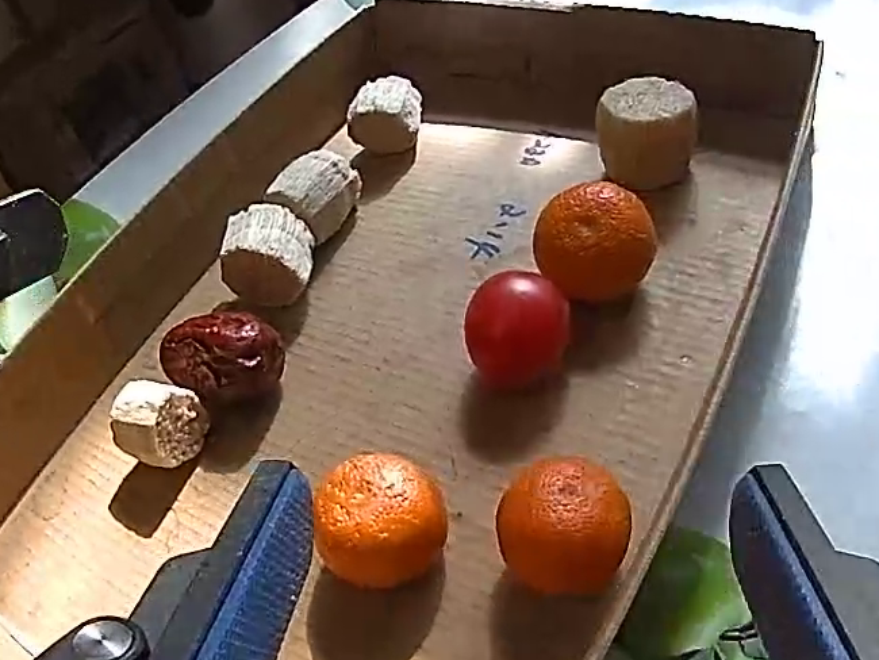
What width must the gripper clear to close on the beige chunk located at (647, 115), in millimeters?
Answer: approximately 33 mm
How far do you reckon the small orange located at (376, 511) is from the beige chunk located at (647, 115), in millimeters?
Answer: approximately 155 mm
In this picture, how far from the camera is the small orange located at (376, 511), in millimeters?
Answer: approximately 183 mm
